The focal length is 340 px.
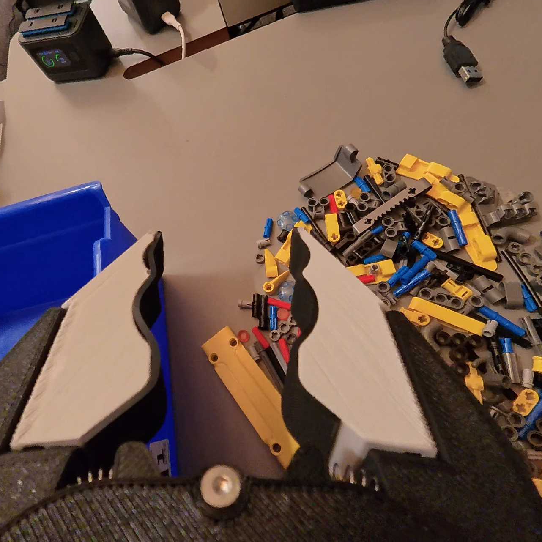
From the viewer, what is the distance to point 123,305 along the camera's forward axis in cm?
8.8

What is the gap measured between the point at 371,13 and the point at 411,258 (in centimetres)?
23.9

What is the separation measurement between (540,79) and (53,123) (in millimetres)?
427

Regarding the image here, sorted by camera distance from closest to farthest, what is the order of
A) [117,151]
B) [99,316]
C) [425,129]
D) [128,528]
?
1. [128,528]
2. [99,316]
3. [425,129]
4. [117,151]

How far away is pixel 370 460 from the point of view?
0.06 meters

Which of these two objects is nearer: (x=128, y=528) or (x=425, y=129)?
(x=128, y=528)

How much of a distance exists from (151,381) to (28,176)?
34.8 centimetres

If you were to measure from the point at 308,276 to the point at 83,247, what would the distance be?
0.16 meters

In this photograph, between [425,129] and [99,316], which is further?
[425,129]

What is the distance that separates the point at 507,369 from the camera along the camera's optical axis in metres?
0.20

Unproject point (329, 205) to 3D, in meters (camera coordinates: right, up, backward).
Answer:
(0.039, 0.047, -0.254)

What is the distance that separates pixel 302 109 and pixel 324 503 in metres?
0.30

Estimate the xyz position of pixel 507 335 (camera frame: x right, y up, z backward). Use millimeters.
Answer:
(130, -36, -212)

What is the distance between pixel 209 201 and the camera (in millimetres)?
274

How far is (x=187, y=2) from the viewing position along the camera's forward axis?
0.37 metres

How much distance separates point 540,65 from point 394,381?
31.1cm

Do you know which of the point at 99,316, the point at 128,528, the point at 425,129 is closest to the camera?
the point at 128,528

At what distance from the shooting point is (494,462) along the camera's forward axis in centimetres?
6.5

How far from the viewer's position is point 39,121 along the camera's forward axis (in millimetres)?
339

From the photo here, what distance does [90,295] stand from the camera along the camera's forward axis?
0.299ft

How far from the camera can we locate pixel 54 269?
0.22 meters

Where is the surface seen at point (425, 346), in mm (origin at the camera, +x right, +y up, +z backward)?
(36, -18, -88)
